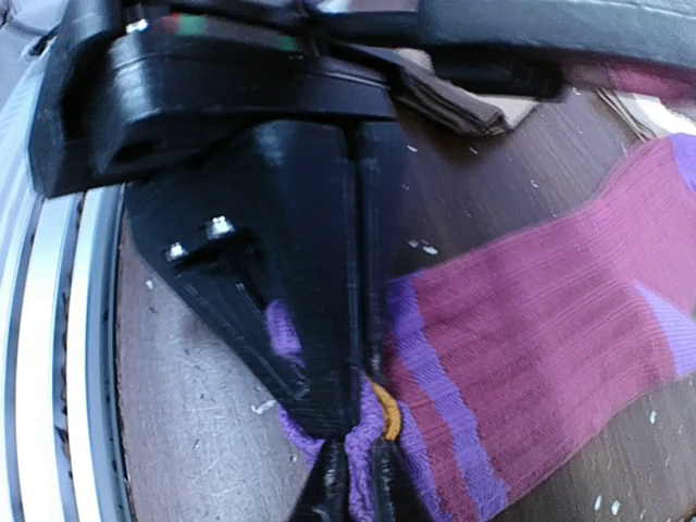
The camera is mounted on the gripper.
sensor-to-spot at pixel 468,313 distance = 122 millimetres
the spot at pixel 514,138 depth value = 180 millimetres
point-to-point distance the spot at pixel 588,388–the spot at pixel 621,151 = 165 millimetres
camera range to the spot at pixel 66,294 = 125 millimetres
the spot at pixel 621,151 z distance from camera = 188 millimetres
the spot at pixel 249,343 distance from viewpoint = 91 millimetres
